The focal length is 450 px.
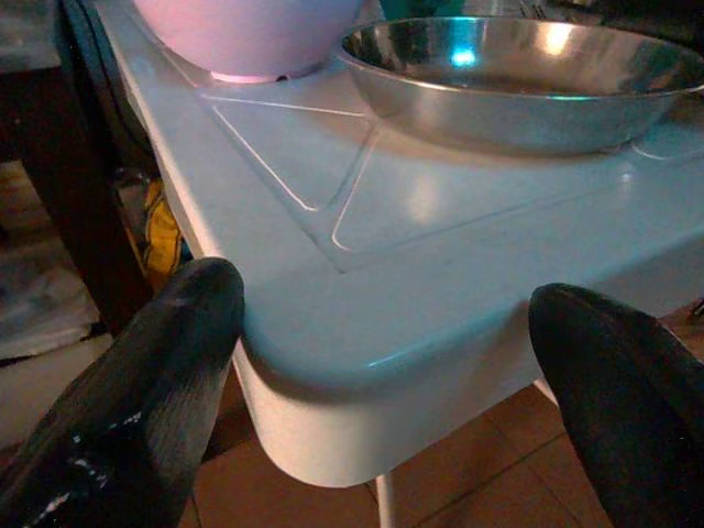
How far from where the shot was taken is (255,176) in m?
0.167

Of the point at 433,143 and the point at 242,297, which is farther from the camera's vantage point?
the point at 433,143

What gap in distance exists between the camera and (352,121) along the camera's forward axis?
0.212 meters

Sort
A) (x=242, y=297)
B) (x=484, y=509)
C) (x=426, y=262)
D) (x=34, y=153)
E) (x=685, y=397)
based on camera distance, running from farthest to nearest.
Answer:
(x=484, y=509) → (x=34, y=153) → (x=426, y=262) → (x=242, y=297) → (x=685, y=397)

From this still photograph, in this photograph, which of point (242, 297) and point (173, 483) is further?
point (242, 297)

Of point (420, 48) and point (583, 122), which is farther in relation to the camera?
point (420, 48)

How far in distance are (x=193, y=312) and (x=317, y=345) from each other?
32 millimetres

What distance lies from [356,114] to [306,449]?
0.161 m

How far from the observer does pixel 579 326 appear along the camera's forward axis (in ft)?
0.271

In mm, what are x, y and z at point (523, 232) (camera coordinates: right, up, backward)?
(52, 9, -137)

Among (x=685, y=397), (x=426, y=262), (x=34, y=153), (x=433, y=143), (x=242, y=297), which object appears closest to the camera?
(x=685, y=397)

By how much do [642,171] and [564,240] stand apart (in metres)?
0.072

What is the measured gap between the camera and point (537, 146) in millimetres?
169

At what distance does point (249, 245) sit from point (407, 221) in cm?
5.0

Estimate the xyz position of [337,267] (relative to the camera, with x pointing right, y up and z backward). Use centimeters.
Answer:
(-0.5, -0.1, -12.2)

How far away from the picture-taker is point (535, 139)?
0.164 meters

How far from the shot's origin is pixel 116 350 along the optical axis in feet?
0.219

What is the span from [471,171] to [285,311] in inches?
3.99

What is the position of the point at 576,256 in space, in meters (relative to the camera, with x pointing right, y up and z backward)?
(0.064, 0.002, -0.128)

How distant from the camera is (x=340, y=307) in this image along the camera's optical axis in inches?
4.31

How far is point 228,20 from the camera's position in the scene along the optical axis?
0.730 ft

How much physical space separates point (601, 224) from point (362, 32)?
6.41 inches

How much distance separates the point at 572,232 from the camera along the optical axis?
0.454 ft
